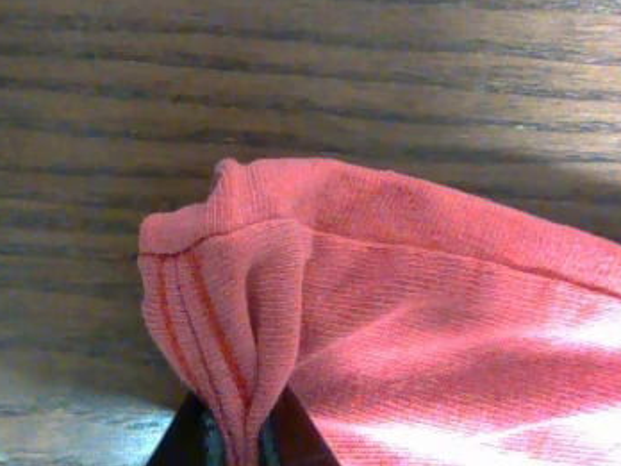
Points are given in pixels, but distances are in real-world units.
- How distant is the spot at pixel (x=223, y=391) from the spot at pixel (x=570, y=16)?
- Measured point to point, the spot at pixel (x=570, y=16) and the spot at pixel (x=223, y=391) are 3 inches apart.
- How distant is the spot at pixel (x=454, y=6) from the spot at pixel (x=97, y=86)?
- Measured point to point, the spot at pixel (x=97, y=86) and the spot at pixel (x=454, y=6) are 2 inches apart.
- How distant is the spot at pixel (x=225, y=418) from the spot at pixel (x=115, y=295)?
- Measured point to point, the spot at pixel (x=115, y=295) and the spot at pixel (x=225, y=418) are 1 inch apart.
